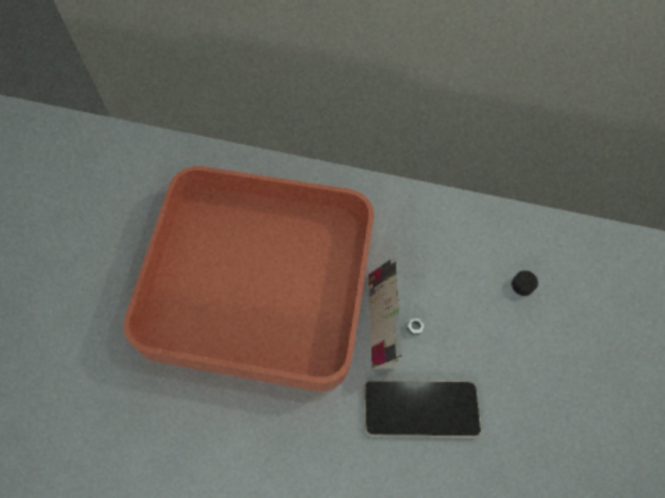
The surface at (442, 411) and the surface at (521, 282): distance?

208 millimeters

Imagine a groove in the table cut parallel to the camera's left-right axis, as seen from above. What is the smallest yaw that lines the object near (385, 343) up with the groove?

89°

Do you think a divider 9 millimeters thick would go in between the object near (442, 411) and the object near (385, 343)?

yes

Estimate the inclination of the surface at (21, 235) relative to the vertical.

90°

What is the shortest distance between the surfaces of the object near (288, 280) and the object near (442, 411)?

24 millimeters

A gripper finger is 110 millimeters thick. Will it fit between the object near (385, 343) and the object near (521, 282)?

yes

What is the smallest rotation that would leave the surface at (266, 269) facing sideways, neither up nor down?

90°

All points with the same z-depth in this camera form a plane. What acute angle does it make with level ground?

25°

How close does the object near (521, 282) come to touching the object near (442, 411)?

144 millimeters

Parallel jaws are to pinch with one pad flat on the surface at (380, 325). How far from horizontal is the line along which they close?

25°

